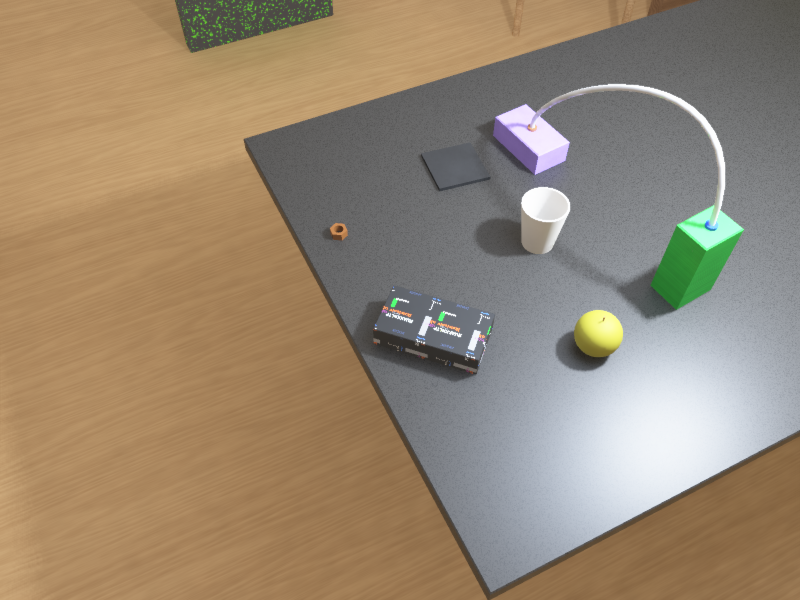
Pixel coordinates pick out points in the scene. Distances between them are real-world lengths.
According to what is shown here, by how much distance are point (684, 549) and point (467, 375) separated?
33.77 inches

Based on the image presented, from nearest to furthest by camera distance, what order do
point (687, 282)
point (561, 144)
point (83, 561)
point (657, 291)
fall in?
point (687, 282), point (657, 291), point (561, 144), point (83, 561)

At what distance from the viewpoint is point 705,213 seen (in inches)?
41.83

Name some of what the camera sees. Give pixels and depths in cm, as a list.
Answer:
- tile (455, 166): 132.0 cm

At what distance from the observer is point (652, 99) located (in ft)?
4.751

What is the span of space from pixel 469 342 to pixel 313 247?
32.7cm

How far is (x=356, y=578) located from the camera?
61.14 inches

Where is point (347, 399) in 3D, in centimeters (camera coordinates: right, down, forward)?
(-13.0, 24.6, 181.4)

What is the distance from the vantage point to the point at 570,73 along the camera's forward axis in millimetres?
1499

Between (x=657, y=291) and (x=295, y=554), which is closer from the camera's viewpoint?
(x=657, y=291)

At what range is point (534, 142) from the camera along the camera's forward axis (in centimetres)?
130.0

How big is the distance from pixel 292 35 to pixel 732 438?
2287mm

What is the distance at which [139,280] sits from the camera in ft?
6.700

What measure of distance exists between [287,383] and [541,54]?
0.977 m

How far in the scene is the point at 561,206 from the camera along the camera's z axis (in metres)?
1.172

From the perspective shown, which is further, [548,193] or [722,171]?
[548,193]

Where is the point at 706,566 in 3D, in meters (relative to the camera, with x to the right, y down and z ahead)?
(0.656, 0.571, 1.569)

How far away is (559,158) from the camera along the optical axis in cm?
132.2
